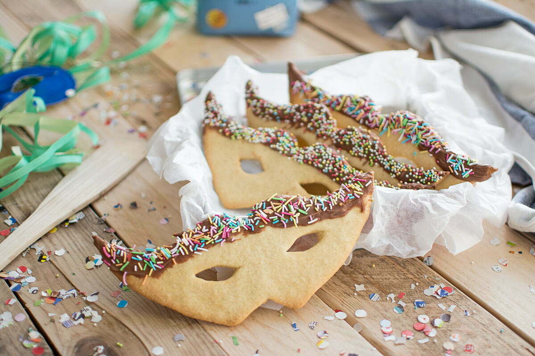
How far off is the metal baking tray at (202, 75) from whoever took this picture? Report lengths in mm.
600 mm

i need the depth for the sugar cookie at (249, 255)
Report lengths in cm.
43.4 cm

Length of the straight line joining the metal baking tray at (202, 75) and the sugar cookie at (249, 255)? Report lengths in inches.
8.2 in

